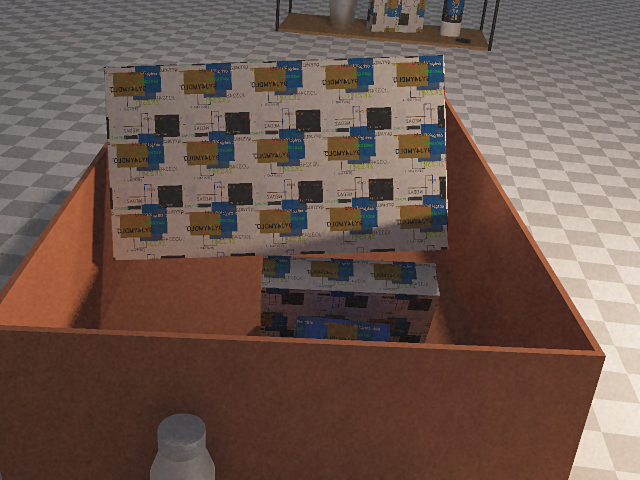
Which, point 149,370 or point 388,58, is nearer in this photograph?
point 149,370

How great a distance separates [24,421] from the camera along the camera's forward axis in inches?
18.99

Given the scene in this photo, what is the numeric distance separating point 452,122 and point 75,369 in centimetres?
60.5

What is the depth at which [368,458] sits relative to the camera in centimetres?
50.4

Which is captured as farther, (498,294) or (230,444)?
(498,294)

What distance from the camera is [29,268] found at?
1.722 feet

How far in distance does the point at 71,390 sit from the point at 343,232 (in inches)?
11.88

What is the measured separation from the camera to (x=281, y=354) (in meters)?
0.46

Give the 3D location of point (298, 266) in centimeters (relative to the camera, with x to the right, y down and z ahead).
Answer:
(-2.1, 2.5, 69.1)

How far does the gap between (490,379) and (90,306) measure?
0.40 meters

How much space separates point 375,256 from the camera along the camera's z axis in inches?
36.16

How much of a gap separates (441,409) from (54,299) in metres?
0.32

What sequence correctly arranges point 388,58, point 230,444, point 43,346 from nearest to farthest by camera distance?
point 43,346 → point 230,444 → point 388,58

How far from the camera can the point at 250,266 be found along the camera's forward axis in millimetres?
874

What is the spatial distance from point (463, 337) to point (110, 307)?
37.9 centimetres

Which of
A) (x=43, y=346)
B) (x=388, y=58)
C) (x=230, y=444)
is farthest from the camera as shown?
(x=388, y=58)

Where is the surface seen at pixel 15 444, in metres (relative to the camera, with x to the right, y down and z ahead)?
(-0.207, 0.139, 0.492)

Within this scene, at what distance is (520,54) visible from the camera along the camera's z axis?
6.737 ft

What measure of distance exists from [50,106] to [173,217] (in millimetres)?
806

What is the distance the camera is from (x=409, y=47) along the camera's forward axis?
203.6 centimetres

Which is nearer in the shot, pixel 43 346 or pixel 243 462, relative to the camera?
pixel 43 346

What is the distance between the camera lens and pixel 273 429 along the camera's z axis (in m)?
0.49

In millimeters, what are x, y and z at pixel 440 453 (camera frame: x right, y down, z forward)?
(84, 149, 504)
